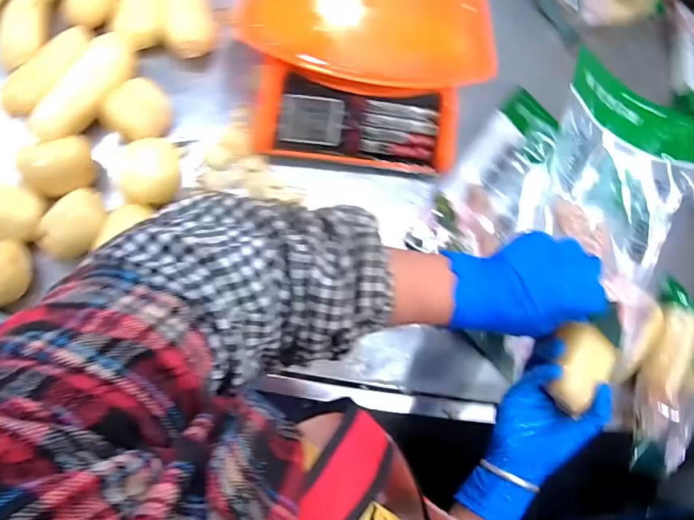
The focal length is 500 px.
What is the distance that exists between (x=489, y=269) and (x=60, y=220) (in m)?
0.45

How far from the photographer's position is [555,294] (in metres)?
0.36

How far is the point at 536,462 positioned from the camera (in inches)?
15.39

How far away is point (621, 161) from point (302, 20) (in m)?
0.38

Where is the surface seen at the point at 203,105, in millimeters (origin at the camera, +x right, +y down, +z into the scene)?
(-182, -202, 601)

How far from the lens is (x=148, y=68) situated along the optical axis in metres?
0.60

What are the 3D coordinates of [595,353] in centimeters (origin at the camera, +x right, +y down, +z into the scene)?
(22.9, 8.2, 40.7)

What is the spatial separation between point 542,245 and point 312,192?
0.968 feet

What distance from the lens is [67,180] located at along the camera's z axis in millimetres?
495

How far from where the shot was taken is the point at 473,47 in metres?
0.54

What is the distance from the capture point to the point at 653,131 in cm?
47.6

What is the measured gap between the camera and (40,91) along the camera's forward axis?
1.643 feet

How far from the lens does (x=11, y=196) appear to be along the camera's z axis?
482mm

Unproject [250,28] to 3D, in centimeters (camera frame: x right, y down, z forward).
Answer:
(-10.0, -25.9, 50.1)

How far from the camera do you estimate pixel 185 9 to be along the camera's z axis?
1.849 ft
